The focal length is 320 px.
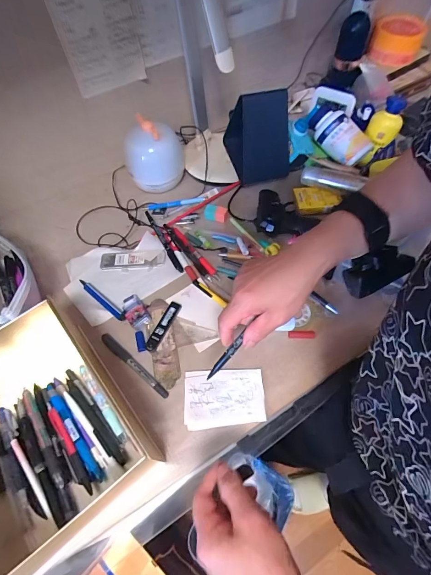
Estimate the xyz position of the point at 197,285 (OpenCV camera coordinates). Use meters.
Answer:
(-0.029, -0.003, 0.507)

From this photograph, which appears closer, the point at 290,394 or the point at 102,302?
the point at 290,394

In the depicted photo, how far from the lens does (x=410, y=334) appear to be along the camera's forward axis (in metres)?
0.20

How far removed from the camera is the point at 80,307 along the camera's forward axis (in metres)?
0.50

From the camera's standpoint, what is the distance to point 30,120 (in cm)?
53.3

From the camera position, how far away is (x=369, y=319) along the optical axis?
0.48 meters

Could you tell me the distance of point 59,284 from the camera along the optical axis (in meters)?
0.54

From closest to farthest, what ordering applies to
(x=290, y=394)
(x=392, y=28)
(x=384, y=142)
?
(x=290, y=394) < (x=384, y=142) < (x=392, y=28)

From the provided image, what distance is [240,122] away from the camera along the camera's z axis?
0.60 meters

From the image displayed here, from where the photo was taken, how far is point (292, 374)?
455mm

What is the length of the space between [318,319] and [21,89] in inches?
23.40

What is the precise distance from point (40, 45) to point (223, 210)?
1.223ft

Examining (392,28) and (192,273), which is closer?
(192,273)

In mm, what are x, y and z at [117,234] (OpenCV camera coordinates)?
(-186, -100, 596)

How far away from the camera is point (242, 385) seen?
44.0 centimetres

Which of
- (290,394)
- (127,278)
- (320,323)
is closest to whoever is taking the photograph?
(290,394)

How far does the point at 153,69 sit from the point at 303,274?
0.51 metres

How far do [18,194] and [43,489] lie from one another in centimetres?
50.7

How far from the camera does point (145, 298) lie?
517 mm

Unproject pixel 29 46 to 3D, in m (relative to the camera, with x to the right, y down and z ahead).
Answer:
(-0.275, -0.355, 0.461)

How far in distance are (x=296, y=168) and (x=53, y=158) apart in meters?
0.48

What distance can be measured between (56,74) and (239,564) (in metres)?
0.68

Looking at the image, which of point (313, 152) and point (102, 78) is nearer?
point (102, 78)
